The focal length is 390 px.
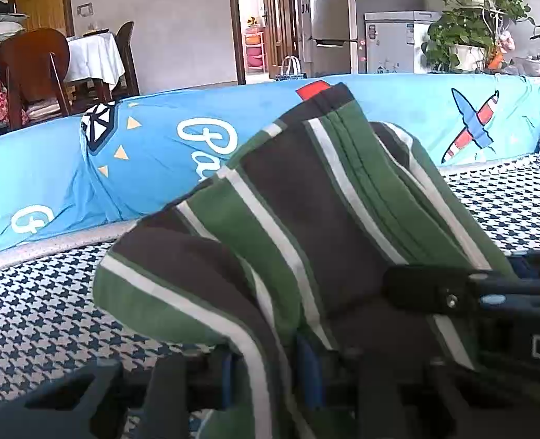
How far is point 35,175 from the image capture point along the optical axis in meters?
0.496

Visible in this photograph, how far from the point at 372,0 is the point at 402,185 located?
237.7 cm

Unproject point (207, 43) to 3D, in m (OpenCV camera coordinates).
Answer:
(-0.654, -1.862, 3.779)

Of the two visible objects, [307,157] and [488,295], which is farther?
[307,157]

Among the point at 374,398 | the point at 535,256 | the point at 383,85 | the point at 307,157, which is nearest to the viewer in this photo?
the point at 374,398

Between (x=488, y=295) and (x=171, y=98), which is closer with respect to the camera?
(x=488, y=295)

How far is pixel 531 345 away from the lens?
77mm

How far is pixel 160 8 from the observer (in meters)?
3.488

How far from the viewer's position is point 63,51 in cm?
139.6

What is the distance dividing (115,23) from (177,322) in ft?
13.726

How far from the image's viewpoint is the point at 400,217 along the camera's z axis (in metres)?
0.164

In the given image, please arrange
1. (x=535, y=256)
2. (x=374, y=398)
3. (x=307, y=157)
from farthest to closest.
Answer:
(x=307, y=157)
(x=535, y=256)
(x=374, y=398)

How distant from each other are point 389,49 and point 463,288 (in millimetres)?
2120

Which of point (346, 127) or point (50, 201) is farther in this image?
point (50, 201)

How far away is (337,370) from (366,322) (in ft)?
0.203

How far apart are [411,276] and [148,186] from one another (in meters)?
0.458

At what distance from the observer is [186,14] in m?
3.591

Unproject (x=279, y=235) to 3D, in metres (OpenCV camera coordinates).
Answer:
(0.004, 0.007, 0.168)

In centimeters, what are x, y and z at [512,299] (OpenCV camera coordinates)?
(6.6, 2.1, 9.0)

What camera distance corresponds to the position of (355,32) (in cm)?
213.0

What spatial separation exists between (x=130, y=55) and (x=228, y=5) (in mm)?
2048

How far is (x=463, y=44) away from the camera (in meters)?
1.479

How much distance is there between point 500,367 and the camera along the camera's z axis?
0.087 metres
